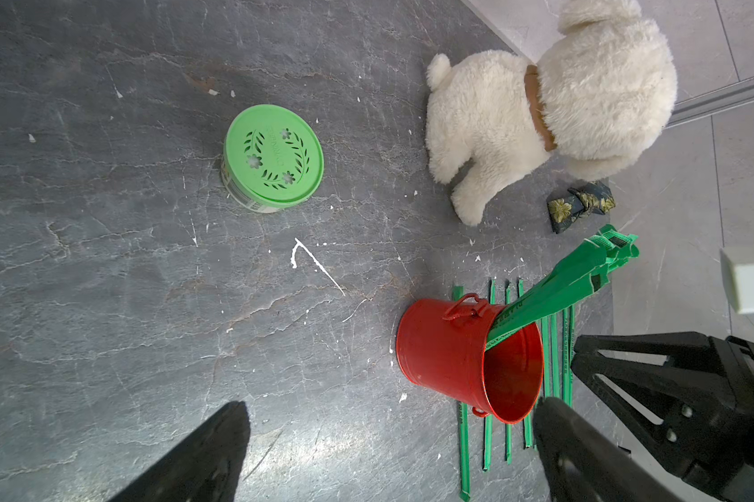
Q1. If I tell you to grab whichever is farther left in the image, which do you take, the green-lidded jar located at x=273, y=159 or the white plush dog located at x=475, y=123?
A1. the green-lidded jar

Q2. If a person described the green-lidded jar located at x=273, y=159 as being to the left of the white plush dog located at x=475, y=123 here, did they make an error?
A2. no

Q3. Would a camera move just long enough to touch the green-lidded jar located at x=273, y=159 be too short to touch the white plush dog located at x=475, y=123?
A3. yes

